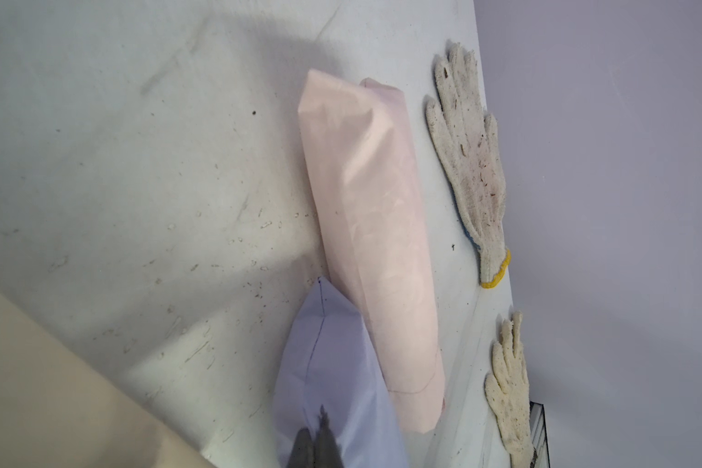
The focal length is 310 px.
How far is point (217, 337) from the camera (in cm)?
12.8
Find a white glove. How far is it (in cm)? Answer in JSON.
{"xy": [462, 127], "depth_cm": 28.9}
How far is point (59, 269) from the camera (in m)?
0.09
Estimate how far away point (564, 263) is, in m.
0.43
